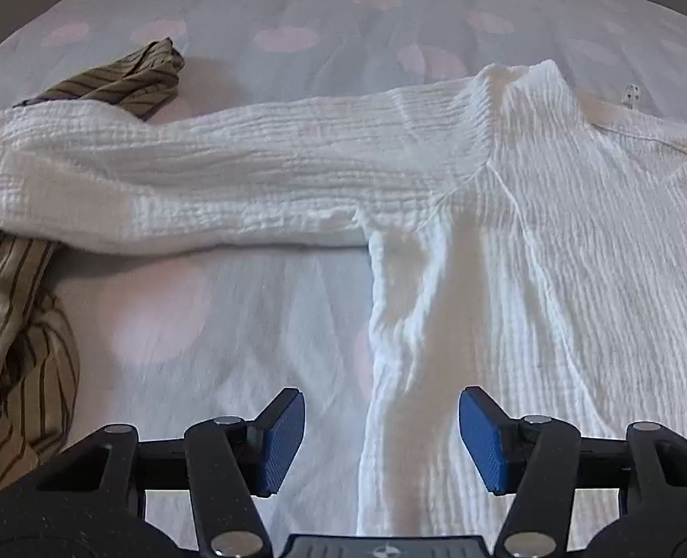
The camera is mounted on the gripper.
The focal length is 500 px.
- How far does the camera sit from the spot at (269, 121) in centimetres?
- I'd say 36.7 centimetres.
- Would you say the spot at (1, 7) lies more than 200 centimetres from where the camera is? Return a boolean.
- false
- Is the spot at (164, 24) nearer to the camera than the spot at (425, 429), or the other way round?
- The spot at (425, 429).
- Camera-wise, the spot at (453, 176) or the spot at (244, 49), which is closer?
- That would be the spot at (453, 176).
